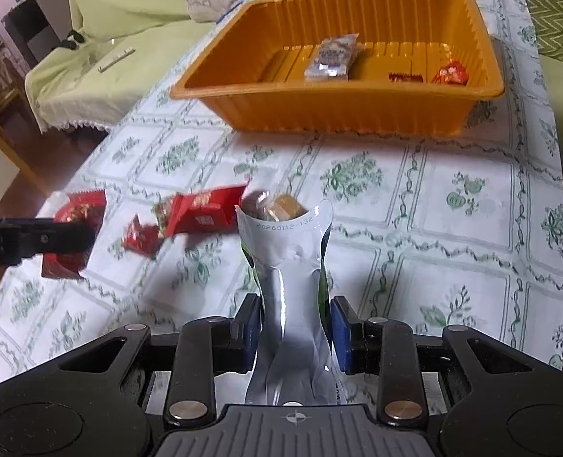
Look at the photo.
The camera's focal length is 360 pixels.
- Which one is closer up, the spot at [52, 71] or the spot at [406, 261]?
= spot at [406, 261]
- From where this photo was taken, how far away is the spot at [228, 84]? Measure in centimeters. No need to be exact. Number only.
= 36
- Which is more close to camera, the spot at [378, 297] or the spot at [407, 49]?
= spot at [378, 297]
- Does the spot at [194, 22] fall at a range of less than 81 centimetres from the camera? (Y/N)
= N
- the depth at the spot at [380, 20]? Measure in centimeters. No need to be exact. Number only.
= 36
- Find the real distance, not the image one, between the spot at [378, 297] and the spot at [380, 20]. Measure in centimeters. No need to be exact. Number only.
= 32
